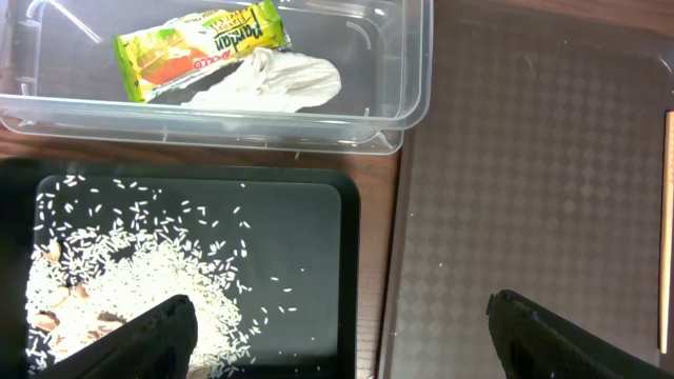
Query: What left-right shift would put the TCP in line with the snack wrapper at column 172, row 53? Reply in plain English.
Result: From here, 13.4 centimetres to the left.
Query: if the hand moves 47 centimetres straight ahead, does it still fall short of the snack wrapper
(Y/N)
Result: N
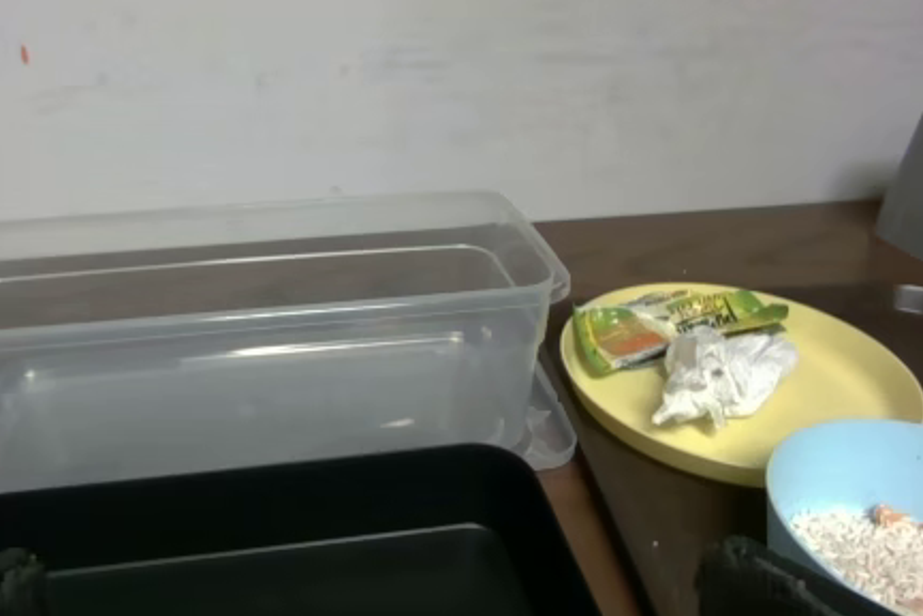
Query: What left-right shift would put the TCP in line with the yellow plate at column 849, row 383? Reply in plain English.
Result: From here, 27.6 centimetres to the right.
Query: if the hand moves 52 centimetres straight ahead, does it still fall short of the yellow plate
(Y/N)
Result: N
